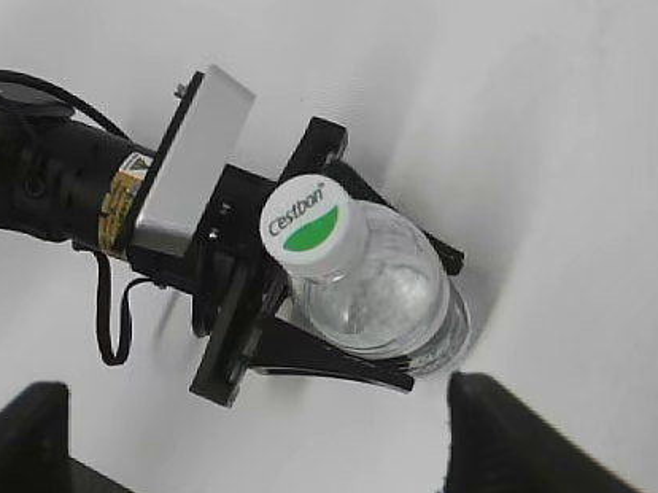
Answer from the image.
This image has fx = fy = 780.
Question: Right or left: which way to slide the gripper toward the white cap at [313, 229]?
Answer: right

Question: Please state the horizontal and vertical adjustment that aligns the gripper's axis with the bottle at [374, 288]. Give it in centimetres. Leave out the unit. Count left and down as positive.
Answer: (-4.7, 5.4)

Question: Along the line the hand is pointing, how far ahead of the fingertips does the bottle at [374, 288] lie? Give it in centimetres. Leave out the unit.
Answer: 16.6

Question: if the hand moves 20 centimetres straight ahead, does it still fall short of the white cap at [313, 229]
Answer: No.

